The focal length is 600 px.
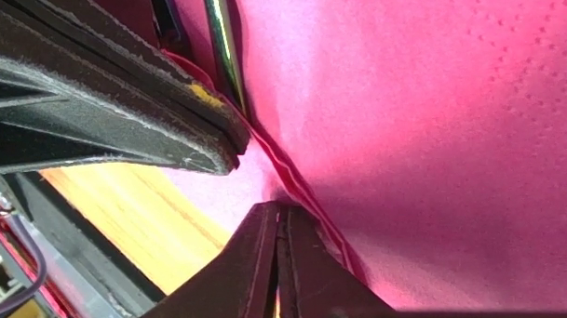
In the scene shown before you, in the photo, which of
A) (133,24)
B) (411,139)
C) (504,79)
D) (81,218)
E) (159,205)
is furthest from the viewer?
(81,218)

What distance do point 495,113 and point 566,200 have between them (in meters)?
0.016

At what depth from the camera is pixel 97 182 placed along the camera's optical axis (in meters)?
0.291

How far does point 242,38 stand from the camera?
0.388 ft

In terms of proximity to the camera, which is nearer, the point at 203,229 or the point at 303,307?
the point at 303,307

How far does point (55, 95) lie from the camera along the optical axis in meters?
0.118

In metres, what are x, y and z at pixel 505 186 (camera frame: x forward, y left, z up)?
(0.092, -0.034, -0.004)

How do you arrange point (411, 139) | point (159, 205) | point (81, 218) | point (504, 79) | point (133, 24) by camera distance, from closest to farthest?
point (504, 79) → point (411, 139) → point (133, 24) → point (159, 205) → point (81, 218)

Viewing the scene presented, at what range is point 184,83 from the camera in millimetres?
122

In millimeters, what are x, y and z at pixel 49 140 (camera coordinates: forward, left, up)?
(140, 55, 4)

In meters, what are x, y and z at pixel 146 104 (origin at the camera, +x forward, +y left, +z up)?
(0.117, 0.027, 0.011)

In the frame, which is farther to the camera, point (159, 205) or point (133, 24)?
point (159, 205)

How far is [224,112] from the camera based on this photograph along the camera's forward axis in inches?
4.95

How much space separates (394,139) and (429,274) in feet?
0.115

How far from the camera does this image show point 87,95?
0.113m

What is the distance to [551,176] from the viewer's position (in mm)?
84

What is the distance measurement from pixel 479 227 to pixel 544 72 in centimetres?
3.6

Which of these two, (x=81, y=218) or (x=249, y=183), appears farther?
(x=81, y=218)

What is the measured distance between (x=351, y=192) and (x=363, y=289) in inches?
1.38

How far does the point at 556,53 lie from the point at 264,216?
7.7 centimetres

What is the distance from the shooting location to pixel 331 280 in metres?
0.095

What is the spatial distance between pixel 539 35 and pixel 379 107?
34 millimetres

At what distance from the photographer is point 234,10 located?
0.114 m
